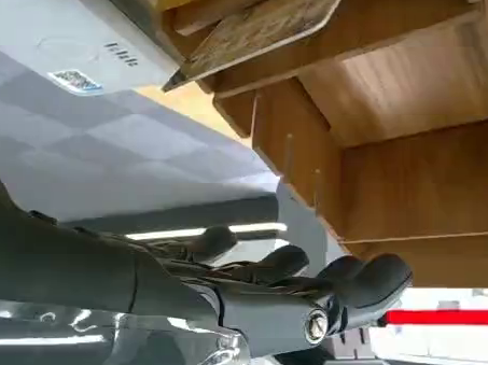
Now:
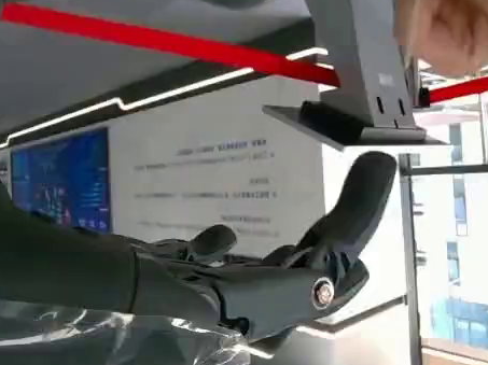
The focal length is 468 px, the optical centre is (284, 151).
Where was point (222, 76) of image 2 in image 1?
[178, 232]
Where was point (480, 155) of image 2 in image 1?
[425, 349]
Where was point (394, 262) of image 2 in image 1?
out of view
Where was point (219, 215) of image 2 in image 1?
out of view
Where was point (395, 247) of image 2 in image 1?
out of view
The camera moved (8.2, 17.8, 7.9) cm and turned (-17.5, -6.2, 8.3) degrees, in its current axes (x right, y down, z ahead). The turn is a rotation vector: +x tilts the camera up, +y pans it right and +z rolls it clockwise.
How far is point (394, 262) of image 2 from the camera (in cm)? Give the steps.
Match in image 1: out of view, so can't triangulate
Depth by eye ~ 359.7 cm
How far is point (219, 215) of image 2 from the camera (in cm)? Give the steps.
Match in image 1: out of view, so can't triangulate
Depth by eye ~ 389.0 cm
